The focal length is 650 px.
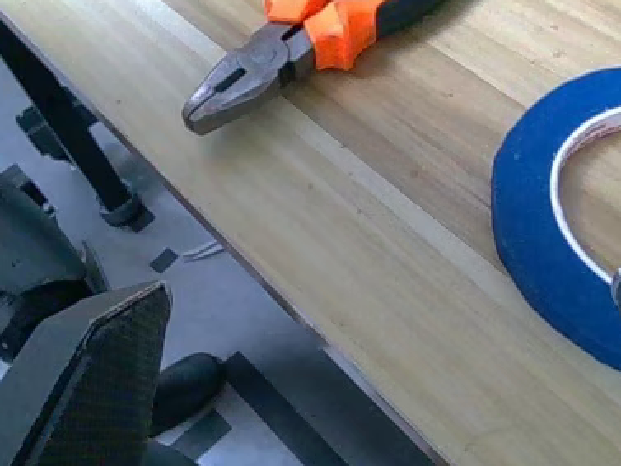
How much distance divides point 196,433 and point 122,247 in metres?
0.326

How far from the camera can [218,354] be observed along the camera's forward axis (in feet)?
2.988

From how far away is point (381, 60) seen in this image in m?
0.260

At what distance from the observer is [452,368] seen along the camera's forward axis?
0.624 feet

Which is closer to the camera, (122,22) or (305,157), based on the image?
(305,157)

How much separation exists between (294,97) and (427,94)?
0.051 meters

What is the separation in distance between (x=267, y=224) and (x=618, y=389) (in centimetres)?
12.1

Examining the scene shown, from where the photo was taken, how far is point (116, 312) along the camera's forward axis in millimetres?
84

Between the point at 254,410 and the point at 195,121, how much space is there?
0.688m

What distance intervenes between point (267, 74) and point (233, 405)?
70.1 cm

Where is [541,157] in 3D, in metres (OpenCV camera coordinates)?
(0.078, -0.026, 0.218)

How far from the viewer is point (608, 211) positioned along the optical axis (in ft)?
0.696

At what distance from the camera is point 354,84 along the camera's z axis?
25.5cm

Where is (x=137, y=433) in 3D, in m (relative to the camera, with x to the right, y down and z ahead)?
(-0.023, 0.027, 0.086)

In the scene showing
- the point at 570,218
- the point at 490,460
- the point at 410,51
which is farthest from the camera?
the point at 410,51

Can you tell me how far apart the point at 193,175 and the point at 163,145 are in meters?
0.020

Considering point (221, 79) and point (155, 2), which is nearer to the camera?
point (221, 79)

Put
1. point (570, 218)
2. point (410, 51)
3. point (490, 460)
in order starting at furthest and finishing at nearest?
1. point (410, 51)
2. point (570, 218)
3. point (490, 460)

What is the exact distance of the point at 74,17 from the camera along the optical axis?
0.296 meters

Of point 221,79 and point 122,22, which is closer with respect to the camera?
point 221,79

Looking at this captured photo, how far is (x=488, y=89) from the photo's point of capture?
0.247 m

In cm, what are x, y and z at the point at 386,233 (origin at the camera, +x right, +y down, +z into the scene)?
(2.6, 0.0, 21.8)

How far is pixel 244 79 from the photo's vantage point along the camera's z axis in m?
0.241
